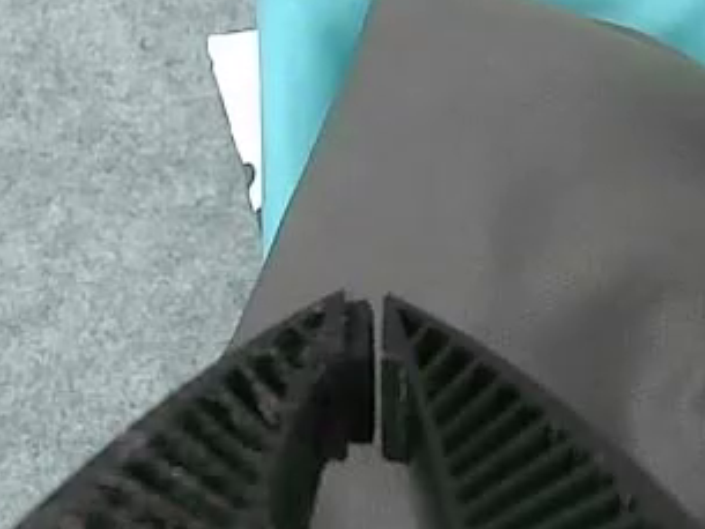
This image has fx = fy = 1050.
The camera sees the point at (x=331, y=266) at a depth of 23 cm.
The camera is separated from the point at (x=703, y=209) by 22 cm.
Of the point at (x=315, y=26) and the point at (x=576, y=481), the one with the larger depth is the point at (x=315, y=26).
The distance from the camera to the point at (x=260, y=458) comes out to 11 cm.
Relative to the camera, the point at (x=35, y=377) sits at a depth of 29 cm.
